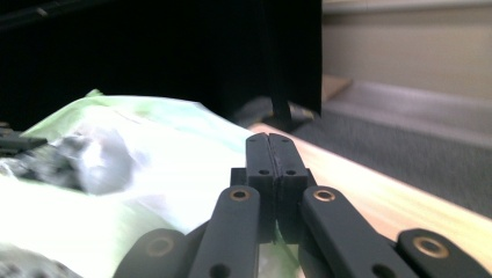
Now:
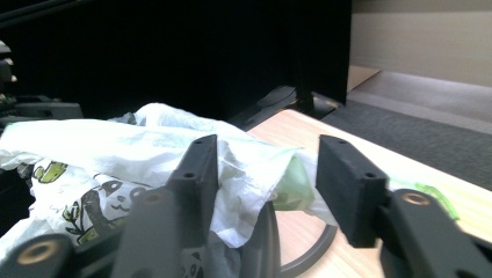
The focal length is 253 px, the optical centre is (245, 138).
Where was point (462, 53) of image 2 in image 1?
[425, 65]
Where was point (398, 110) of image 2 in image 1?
[370, 118]
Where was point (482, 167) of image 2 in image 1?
[447, 172]
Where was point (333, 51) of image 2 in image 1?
[307, 62]
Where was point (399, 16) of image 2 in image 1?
[367, 30]
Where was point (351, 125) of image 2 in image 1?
[326, 134]
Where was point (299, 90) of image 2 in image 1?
[275, 100]
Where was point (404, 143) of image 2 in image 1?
[377, 150]
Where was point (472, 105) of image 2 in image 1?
[437, 113]
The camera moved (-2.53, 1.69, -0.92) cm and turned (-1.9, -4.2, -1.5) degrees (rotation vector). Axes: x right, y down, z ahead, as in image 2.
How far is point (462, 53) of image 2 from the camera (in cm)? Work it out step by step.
In image 1: (425, 65)
Lens distortion: small
Corrected for the turn = (425, 65) rotated by (1.9, 4.2, 1.5) degrees = (459, 57)
Disparity in y = 57 − 53 = 4 px, too small to triangulate
Estimated depth ≈ 119.7 cm
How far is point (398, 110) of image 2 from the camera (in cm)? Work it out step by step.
In image 1: (370, 118)
Lens distortion: small
Corrected for the turn = (370, 118) rotated by (1.9, 4.2, 1.5) degrees = (395, 112)
Disparity in x = 395 − 398 = -3 px, too small to triangulate
Estimated depth ≈ 161.4 cm
